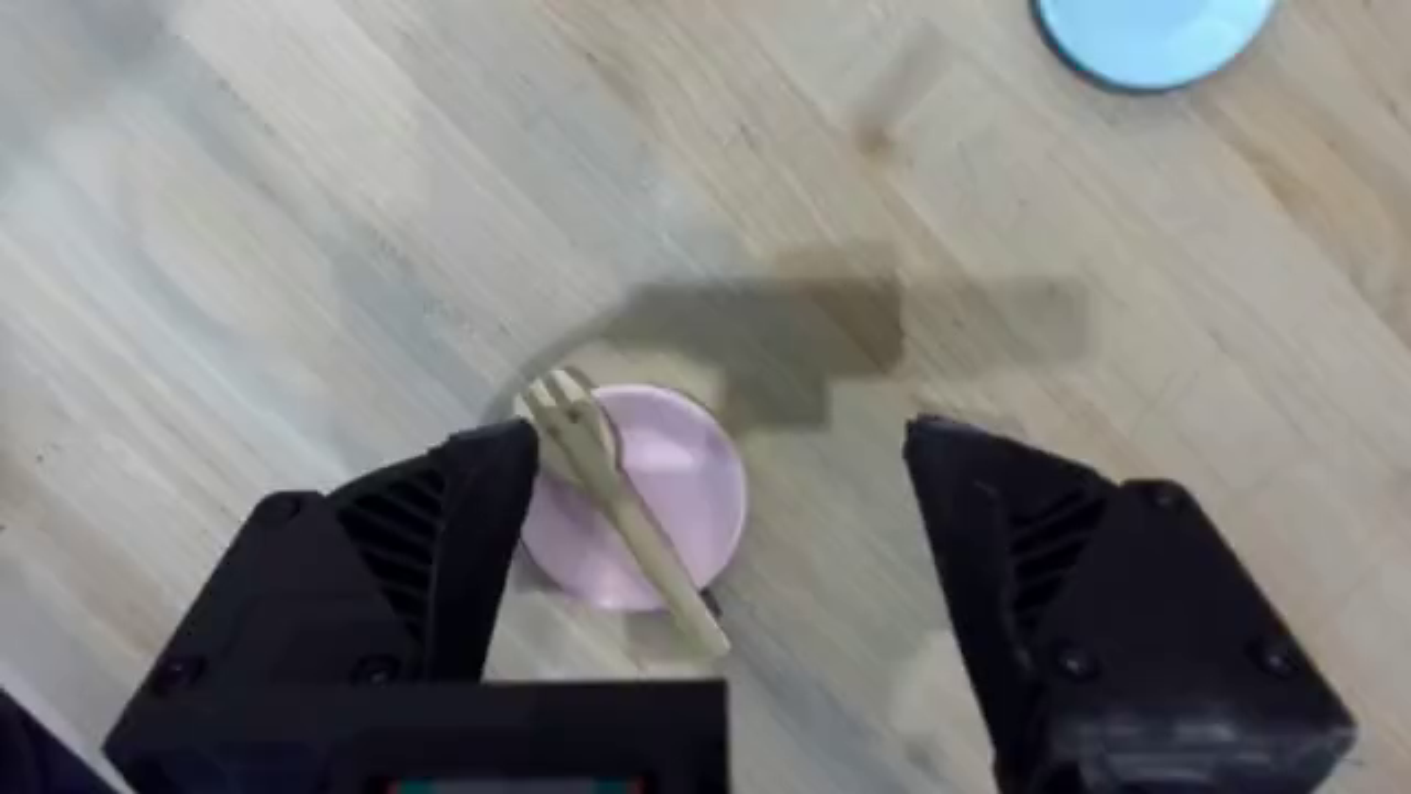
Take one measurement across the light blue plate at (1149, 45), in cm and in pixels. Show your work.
Actual span: about 6.1 cm
Opposite edges: (1054, 45), (1246, 45)
Span in pixels = 1246 - 1054 = 192 px
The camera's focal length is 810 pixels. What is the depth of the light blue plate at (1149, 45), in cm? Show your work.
Depth = focal length * actual span / span in pixels = 810 * 6.1 / 192 = 25.7 cm
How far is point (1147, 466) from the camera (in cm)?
28.5
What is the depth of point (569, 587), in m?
0.282
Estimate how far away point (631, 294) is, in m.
0.280
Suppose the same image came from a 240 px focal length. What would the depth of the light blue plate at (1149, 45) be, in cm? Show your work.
Depth = focal length * actual span / span in pixels = 240 * 6.1 / 192 = 7.6 cm
